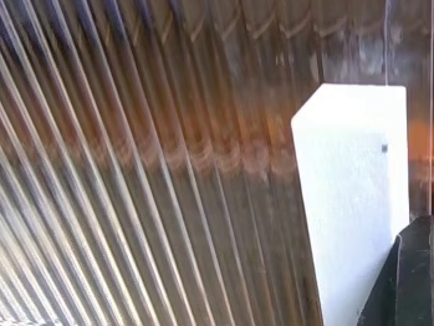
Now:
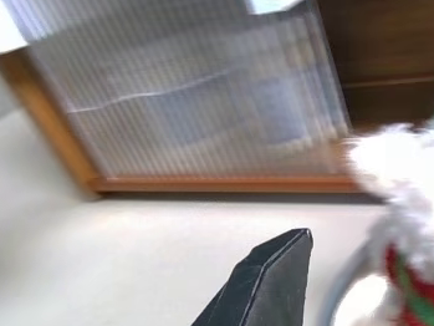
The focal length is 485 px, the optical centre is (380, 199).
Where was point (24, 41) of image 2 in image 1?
out of view
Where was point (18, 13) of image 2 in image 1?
out of view
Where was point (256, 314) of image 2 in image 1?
on the gripper
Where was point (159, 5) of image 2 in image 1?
out of view
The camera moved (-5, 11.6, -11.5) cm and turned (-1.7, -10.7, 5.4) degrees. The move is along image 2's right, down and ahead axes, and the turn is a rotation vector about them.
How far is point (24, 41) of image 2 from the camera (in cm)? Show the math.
In image 1: out of view, so can't triangulate
Depth by eye ≈ 38.5 cm
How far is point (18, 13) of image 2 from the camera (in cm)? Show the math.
In image 1: out of view, so can't triangulate
Depth by eye ≈ 37.6 cm
